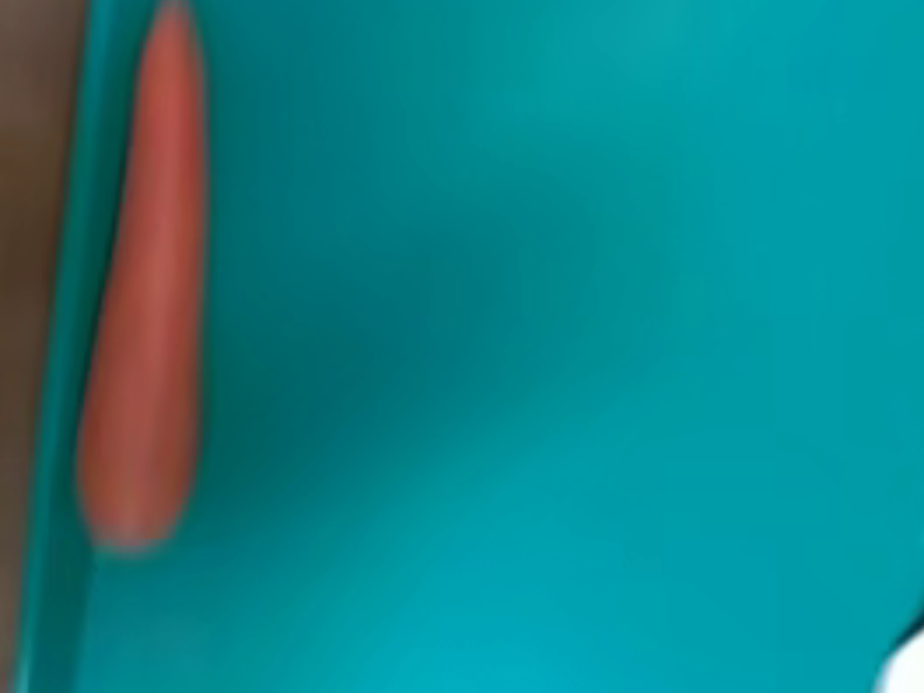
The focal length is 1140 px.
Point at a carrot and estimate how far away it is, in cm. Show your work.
Pixel: (141, 390)
Edges: (125, 551), (191, 16)
Size in pixels = sqrt((191 - 125)^2 + (551 - 16)^2) = 539 px
Physical size ≈ 13.6 cm
Depth = focal length * physical size / size in pixels = 1140 * 13.6 / 539 = 28.8 cm
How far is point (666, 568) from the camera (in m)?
0.338
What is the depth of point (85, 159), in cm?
27.8
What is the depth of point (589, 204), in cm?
29.9
